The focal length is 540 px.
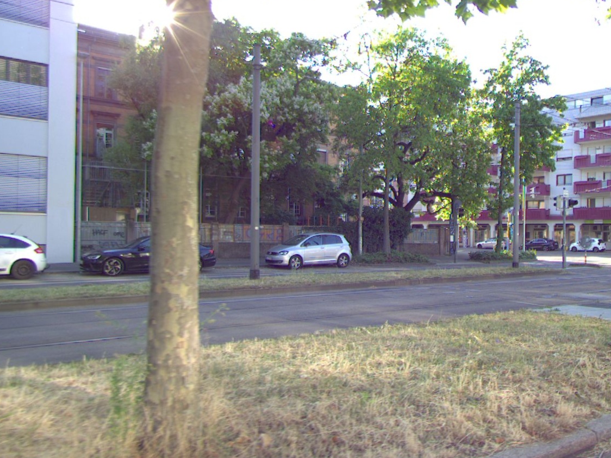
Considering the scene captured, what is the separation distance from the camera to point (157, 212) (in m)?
2.98

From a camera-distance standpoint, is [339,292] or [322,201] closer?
[339,292]

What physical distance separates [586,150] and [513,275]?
153ft

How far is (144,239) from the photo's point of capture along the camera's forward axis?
9.77 feet

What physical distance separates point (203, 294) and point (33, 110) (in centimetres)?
1532

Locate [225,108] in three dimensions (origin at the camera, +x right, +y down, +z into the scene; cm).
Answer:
(-351, -522, 2485)

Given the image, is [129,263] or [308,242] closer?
[129,263]

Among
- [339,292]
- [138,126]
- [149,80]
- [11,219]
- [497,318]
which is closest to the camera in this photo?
[149,80]

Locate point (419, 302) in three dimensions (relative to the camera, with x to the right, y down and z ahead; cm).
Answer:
(250, 153, 1143)

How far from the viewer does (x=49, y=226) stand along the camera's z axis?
78.6 ft

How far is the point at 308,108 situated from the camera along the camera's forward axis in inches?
1059

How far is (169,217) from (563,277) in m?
16.8

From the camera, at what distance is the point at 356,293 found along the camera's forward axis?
12.7 m

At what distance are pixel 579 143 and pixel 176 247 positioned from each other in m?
63.5

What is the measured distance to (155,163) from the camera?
2.97m

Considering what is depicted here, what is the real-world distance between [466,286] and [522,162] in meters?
19.0

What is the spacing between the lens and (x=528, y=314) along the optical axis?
8042 mm

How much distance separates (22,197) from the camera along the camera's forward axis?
2368 cm

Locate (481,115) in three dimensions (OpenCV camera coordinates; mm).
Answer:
(11403, -7052, 33451)

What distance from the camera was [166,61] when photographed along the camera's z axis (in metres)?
2.90

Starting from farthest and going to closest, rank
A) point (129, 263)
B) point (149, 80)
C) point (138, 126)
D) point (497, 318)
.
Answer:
point (138, 126) → point (129, 263) → point (497, 318) → point (149, 80)

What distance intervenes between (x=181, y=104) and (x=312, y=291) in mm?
10535

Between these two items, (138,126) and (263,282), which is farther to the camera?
(138,126)
